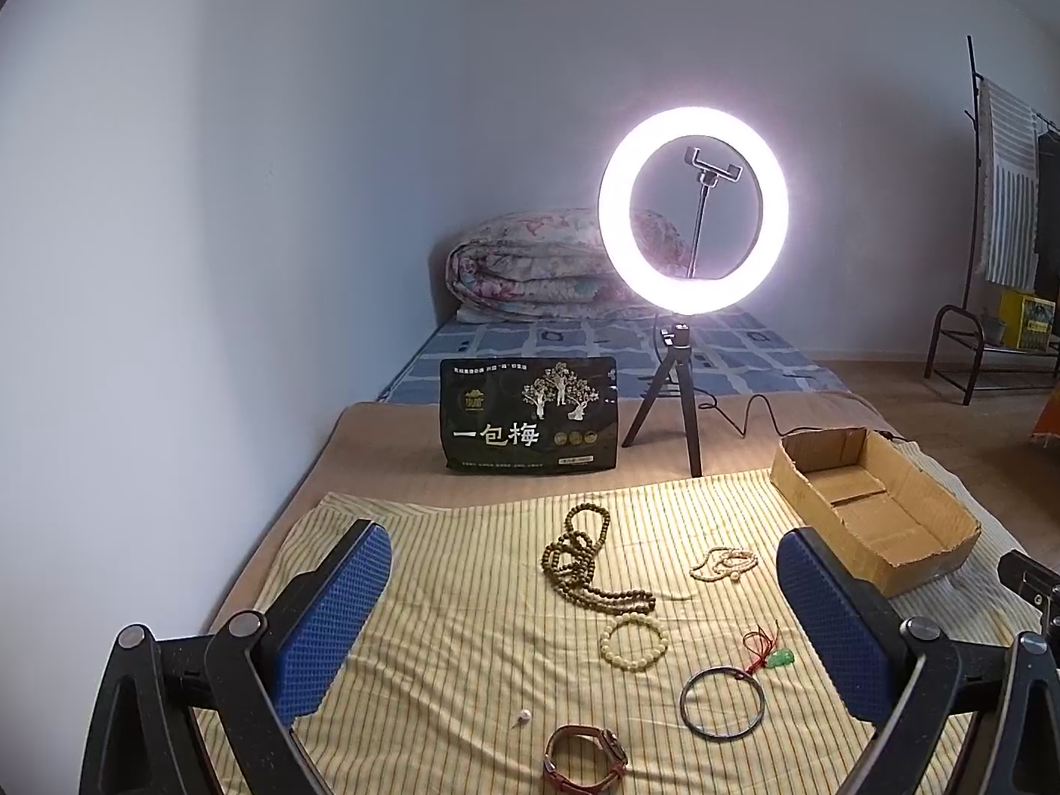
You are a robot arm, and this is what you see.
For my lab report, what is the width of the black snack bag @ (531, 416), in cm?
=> 15.3 centimeters
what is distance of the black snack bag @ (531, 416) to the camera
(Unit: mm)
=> 606 millimeters
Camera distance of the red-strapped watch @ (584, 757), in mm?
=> 266 millimeters
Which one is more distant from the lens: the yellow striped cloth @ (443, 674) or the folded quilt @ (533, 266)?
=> the folded quilt
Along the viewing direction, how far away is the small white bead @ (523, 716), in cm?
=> 29.5 centimeters
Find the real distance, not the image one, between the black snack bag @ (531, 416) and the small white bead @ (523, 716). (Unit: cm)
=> 38.1 centimeters
